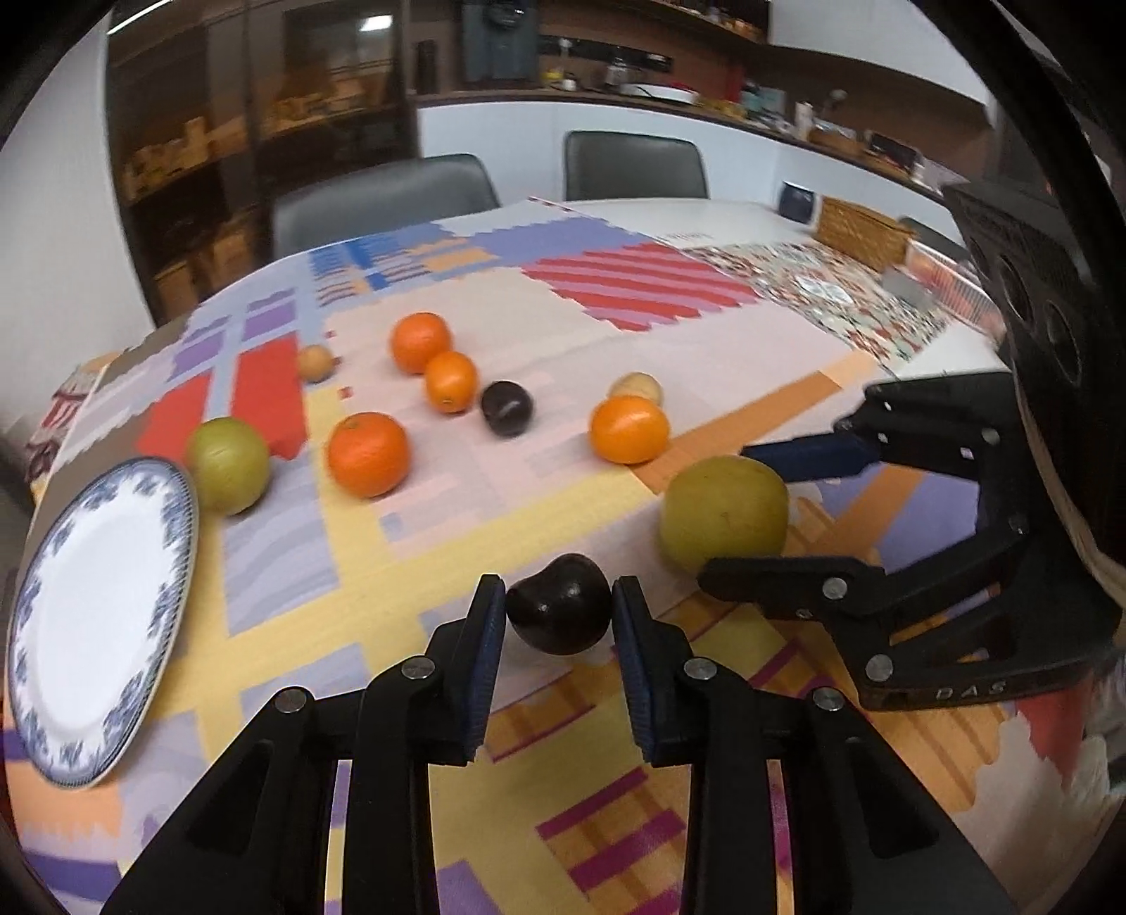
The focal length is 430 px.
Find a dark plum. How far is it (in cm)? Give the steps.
Position in the image: (559, 604)
Edges: (518, 636), (607, 582)
Size in the image = √((607 - 518)² + (636 - 582)²) = 104 px
Physical size ≈ 3.0 cm
Depth = focal length · physical size / size in the image = 430 · 3.0 / 104 = 12.4 cm
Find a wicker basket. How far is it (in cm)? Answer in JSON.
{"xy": [861, 228], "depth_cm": 52.1}
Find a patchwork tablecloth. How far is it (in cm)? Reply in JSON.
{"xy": [423, 534], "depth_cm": 17.4}
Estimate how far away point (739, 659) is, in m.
0.14
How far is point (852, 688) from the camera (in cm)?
12.5
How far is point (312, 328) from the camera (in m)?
0.31
